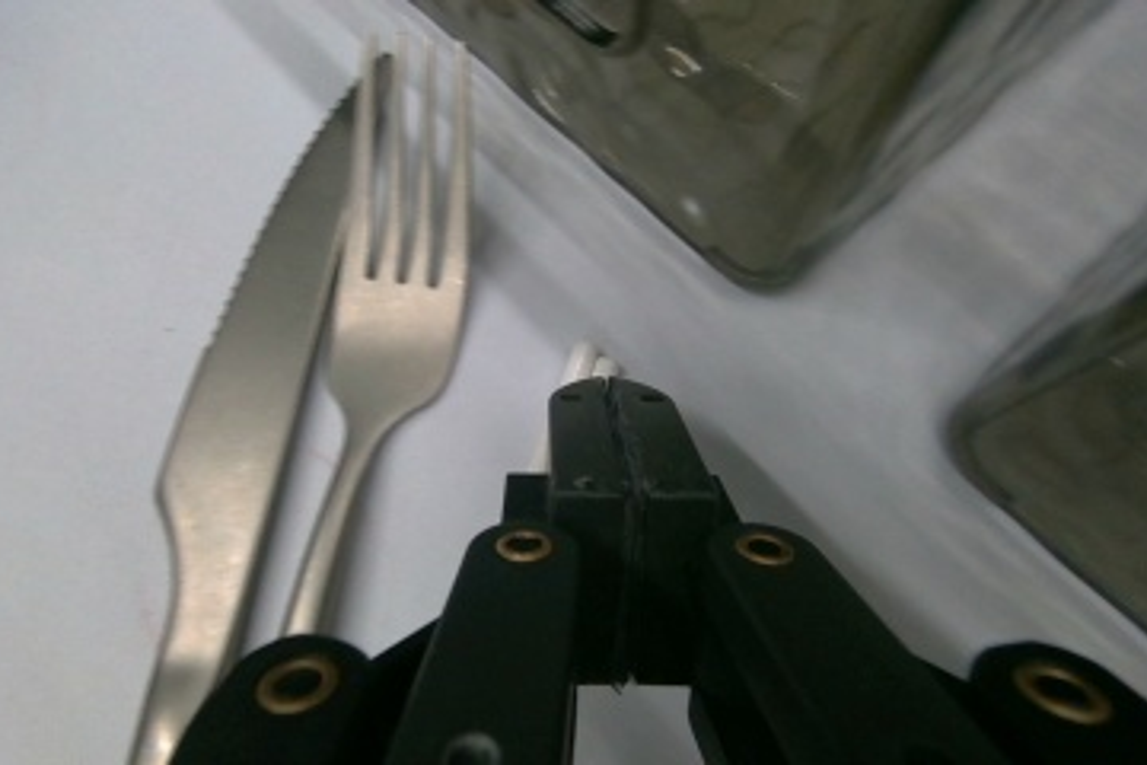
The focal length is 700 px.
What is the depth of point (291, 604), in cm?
11.0
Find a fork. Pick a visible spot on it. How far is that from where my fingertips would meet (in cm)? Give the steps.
Where the fingertips would meet: at (589, 422), depth: about 11.2 cm
Fork: at (403, 294), depth: about 12.7 cm
Ahead = object depth - fingertip depth = 12.7 - 11.2 = 1.5 cm
Right of the fingertips: about -3.3 cm
Down from the fingertips: about -2.3 cm
Total distance = sqrt(ahead^2 + right^2 + down^2) = sqrt(1.5^2 + (-3.3)^2 + (-2.3)^2) = 4.3 cm
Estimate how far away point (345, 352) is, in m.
0.123
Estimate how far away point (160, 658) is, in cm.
10.9
